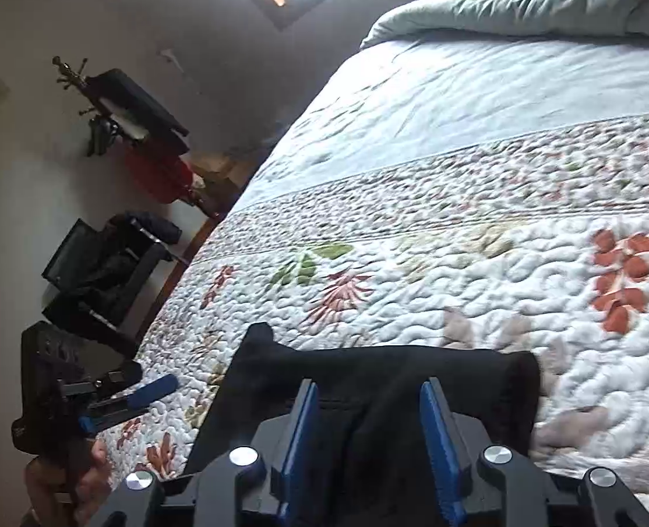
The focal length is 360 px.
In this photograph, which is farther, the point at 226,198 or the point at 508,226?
the point at 226,198

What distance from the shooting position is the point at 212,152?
248.1 centimetres

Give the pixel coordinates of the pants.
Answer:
(370, 413)

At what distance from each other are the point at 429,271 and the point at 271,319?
220mm

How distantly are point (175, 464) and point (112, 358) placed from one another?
199.5cm

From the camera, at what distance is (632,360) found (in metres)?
0.154

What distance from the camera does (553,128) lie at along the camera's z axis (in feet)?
1.172

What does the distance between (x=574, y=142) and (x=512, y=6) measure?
52.6 cm

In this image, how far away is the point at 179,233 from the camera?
75.33 inches

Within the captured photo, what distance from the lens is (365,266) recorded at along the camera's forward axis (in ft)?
1.349

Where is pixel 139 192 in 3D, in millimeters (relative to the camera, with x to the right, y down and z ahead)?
(-1218, -481, 2087)

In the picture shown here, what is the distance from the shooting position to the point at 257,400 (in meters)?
0.310

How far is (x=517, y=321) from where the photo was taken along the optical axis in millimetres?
236

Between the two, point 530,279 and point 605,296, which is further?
point 530,279

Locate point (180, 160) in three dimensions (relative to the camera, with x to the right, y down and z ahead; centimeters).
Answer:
(-88.7, -63.8, 200.3)

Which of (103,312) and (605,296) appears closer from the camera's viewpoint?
(605,296)

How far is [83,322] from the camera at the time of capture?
5.074ft

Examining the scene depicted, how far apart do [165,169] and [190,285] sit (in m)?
1.515
